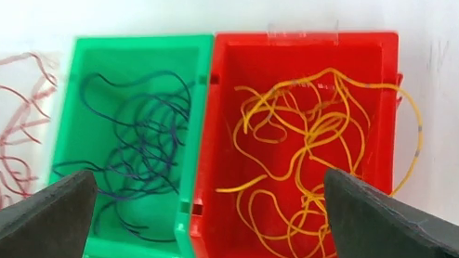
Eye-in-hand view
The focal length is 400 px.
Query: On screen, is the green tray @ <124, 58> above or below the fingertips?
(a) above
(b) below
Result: (a) above
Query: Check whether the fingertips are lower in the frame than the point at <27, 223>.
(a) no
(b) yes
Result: (a) no
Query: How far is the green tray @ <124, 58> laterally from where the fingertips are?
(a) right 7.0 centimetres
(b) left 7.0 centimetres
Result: (b) left 7.0 centimetres
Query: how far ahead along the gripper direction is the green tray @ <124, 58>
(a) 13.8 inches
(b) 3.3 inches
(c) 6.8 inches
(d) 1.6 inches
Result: (c) 6.8 inches
